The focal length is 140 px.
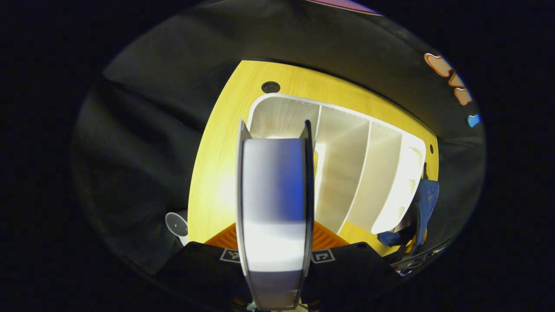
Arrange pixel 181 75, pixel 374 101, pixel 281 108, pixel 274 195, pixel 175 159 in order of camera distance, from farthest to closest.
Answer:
pixel 175 159 > pixel 374 101 > pixel 181 75 > pixel 281 108 > pixel 274 195

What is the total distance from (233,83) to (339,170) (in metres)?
0.362

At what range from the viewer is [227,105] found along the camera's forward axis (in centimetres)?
31.4

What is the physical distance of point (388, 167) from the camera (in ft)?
0.623

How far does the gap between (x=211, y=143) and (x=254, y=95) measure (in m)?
0.176

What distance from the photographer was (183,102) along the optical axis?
38.4 cm

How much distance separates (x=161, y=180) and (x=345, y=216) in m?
0.791

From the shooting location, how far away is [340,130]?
221mm

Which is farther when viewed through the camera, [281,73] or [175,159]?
[175,159]

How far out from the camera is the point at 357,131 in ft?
0.639

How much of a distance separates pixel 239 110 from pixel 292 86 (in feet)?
0.521

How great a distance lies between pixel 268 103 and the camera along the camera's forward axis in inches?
6.32

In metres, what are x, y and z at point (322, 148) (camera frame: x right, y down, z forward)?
(0.104, -0.030, 0.313)

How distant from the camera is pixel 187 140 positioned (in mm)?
568

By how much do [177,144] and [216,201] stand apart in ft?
1.440

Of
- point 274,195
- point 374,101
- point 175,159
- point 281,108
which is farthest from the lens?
point 175,159

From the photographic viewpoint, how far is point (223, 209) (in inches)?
11.90

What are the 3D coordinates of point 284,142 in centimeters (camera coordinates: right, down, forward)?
(0.4, -1.1, 8.1)

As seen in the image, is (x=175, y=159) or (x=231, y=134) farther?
(x=175, y=159)

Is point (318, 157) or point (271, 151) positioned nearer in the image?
point (271, 151)

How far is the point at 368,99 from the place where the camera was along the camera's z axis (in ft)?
1.123

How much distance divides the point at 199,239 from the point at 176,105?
526mm

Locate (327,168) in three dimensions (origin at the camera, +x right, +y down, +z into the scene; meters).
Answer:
(0.107, 0.022, 0.290)
